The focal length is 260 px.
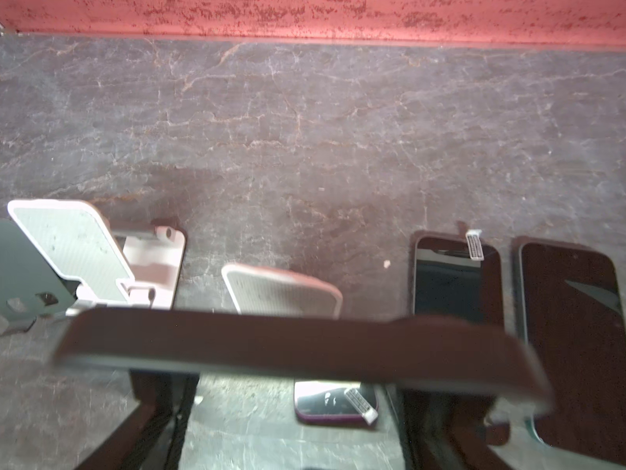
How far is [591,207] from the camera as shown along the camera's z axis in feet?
0.907

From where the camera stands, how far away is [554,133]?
0.304 metres

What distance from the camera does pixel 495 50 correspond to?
346 millimetres

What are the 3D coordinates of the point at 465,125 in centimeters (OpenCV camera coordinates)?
(16.8, -11.5, 31.0)

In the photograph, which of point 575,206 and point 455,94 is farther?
point 455,94

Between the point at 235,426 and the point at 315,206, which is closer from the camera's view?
the point at 235,426

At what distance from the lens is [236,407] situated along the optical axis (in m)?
0.219

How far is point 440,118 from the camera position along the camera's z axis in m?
0.314

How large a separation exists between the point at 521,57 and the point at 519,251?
24.2cm

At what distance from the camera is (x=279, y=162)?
29.9 cm

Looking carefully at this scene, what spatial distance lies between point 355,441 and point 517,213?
24.4cm

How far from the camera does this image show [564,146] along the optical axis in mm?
299

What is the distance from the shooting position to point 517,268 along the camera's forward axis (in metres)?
0.252

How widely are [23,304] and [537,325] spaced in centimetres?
44.6

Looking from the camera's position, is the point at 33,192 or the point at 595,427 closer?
the point at 595,427

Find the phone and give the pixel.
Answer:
(335, 403)

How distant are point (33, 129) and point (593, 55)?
0.714 meters

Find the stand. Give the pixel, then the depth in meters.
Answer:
(283, 289), 0.134 meters

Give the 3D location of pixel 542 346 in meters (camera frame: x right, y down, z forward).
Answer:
(0.179, 0.082, 0.229)
